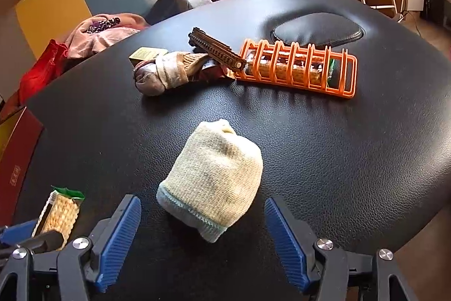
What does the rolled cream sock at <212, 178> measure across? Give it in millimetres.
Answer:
63 mm
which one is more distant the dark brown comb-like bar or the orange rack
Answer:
the dark brown comb-like bar
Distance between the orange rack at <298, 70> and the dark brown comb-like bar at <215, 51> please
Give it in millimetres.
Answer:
96 mm
